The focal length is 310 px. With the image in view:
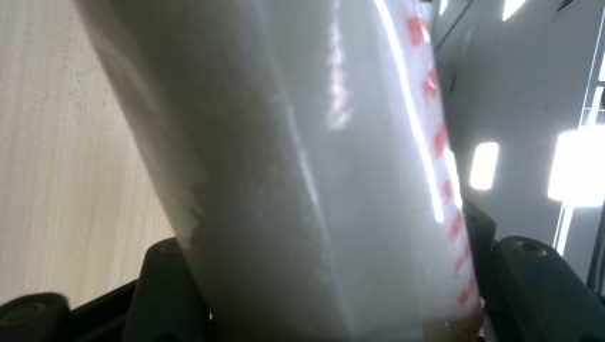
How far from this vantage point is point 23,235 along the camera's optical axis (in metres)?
0.167

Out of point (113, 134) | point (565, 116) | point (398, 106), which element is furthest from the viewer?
point (565, 116)

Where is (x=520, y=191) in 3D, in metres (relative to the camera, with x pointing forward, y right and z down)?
(1.539, 1.090, 0.104)

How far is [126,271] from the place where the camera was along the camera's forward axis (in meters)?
0.257

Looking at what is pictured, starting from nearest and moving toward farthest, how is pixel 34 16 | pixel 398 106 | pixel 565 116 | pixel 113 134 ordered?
pixel 398 106
pixel 34 16
pixel 113 134
pixel 565 116

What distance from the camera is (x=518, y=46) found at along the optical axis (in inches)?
64.05

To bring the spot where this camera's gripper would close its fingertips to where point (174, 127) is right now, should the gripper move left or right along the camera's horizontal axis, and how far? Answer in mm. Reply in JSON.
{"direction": "left", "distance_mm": 30}

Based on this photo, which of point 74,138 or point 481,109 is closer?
point 74,138

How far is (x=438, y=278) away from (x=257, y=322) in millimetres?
38

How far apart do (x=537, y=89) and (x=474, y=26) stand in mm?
628

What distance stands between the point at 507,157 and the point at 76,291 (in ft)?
6.157

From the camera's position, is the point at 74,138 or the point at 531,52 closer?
the point at 74,138

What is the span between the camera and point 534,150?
1.499 metres

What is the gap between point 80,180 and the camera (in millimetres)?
195

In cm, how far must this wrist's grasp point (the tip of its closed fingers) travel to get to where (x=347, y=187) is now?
5.7

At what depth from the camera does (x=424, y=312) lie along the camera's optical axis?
6.4cm

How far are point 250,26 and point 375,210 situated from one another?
0.038 m

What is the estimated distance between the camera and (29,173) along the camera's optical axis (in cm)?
16.3

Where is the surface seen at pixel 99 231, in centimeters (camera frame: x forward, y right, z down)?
(21.9, -14.4, 4.3)

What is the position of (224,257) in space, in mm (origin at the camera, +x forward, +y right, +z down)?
(59, -15, 17)

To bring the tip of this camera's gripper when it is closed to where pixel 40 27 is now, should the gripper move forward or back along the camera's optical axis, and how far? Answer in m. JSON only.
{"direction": "forward", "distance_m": 0.043}

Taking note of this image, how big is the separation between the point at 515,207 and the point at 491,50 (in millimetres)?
908

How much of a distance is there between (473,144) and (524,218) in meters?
0.504

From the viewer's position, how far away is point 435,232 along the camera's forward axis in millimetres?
61

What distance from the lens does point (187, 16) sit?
0.045m

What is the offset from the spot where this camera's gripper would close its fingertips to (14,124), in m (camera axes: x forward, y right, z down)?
(0.040, -0.151, -0.029)

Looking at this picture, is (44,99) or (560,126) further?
(560,126)
